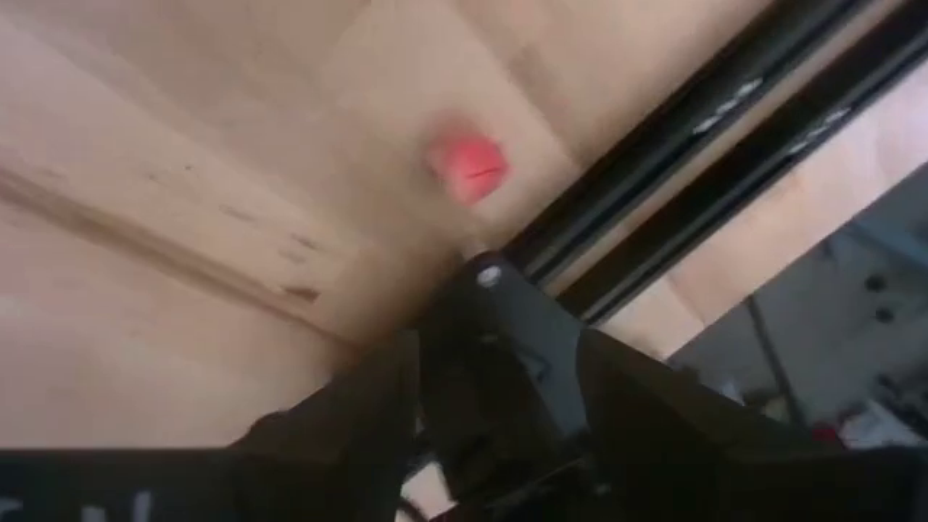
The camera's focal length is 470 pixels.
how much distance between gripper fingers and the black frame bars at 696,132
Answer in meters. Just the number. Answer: 0.154
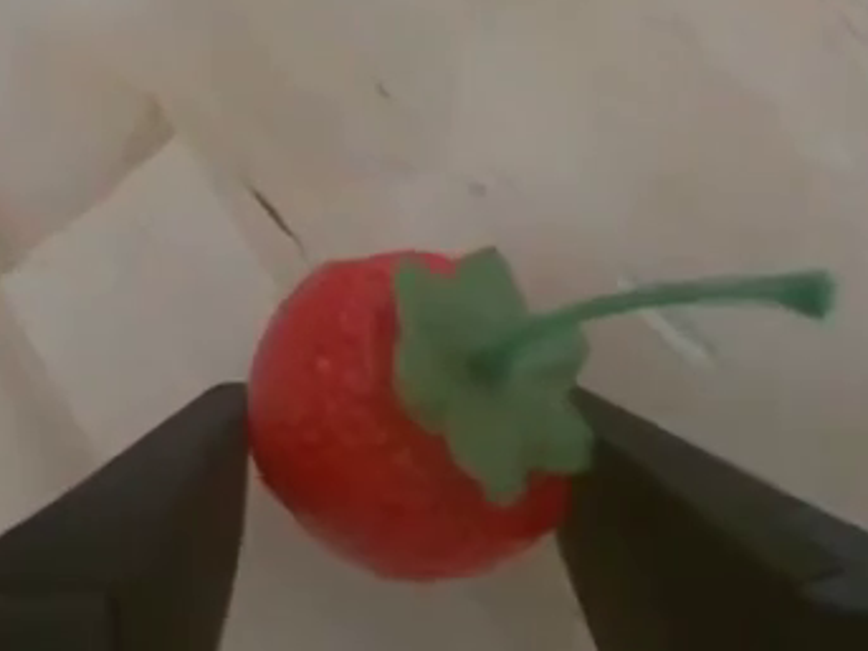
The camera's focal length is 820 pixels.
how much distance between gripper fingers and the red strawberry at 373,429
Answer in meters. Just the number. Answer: 0.024
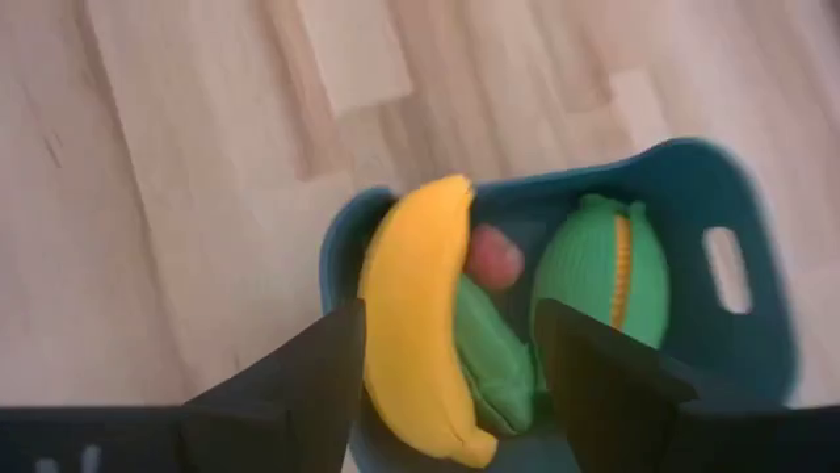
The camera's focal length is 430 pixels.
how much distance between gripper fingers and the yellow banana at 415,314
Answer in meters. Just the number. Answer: 0.023
